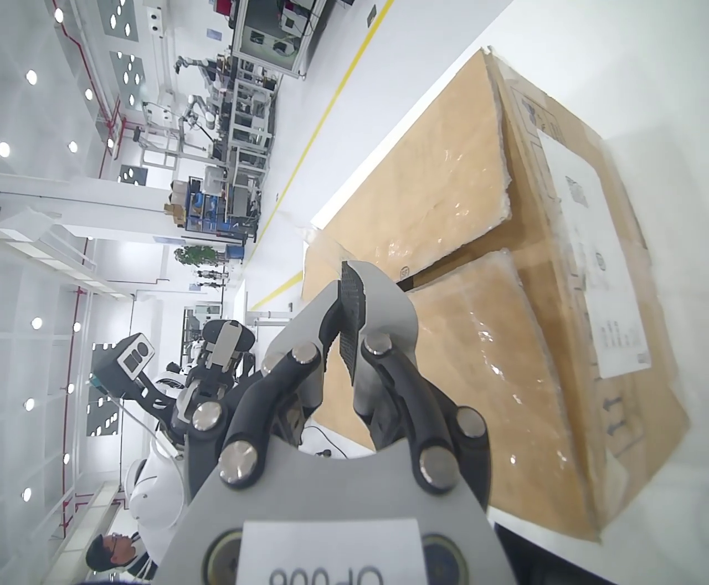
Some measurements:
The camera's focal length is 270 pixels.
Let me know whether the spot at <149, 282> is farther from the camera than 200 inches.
yes
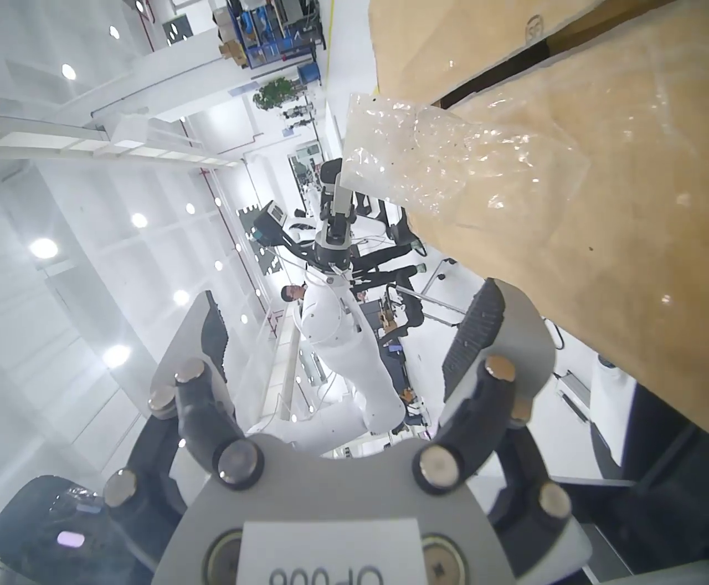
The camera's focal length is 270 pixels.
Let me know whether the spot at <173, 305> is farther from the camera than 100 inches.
yes
